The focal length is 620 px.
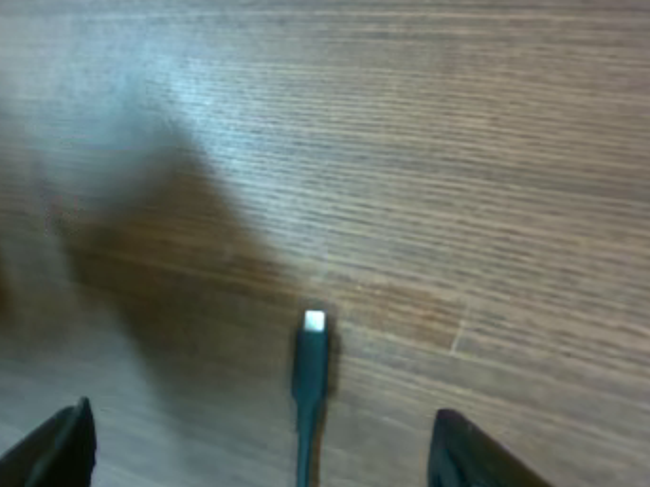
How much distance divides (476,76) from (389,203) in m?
0.053

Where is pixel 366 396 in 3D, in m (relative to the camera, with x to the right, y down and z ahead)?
(0.013, 0.051, 0.209)

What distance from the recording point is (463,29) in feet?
0.717

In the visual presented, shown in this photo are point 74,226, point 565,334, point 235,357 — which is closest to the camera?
point 565,334

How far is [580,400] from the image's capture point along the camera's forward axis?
192 mm

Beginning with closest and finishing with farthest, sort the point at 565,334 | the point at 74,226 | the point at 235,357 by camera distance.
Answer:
the point at 565,334 < the point at 235,357 < the point at 74,226

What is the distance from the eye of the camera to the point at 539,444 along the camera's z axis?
193 mm

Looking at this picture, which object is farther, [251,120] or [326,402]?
[251,120]

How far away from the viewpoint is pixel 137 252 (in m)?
0.242

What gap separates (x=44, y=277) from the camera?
25.2 centimetres

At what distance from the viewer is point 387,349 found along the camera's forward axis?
209mm

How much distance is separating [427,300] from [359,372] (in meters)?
0.033

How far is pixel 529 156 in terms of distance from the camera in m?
0.206

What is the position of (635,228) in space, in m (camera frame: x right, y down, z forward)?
(0.093, -0.005, 0.195)

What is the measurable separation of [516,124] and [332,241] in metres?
0.073

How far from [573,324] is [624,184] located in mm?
46

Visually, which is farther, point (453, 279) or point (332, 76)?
point (332, 76)

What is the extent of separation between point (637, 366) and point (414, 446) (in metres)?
0.070

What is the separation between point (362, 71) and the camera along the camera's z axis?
0.743 feet

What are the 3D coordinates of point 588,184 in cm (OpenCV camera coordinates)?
(8.2, -1.9, 20.0)

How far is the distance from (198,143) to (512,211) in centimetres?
12.0

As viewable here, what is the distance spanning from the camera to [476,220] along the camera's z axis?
208 mm

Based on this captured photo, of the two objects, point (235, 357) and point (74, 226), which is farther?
point (74, 226)
